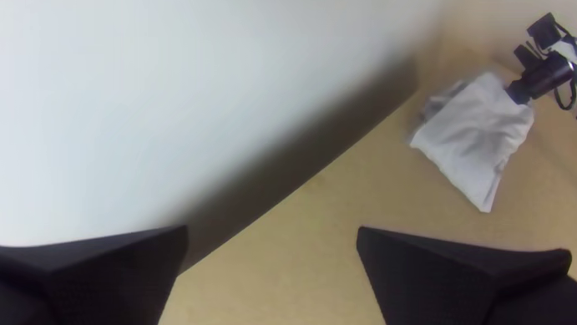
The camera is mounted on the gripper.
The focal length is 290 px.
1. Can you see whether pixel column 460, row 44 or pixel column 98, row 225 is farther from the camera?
pixel column 460, row 44
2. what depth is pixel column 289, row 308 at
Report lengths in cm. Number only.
37.3
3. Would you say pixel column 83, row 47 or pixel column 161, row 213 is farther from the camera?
pixel column 161, row 213
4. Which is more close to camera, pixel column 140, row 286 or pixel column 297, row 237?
pixel column 140, row 286
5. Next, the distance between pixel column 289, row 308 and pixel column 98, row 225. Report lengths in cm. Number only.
43.3
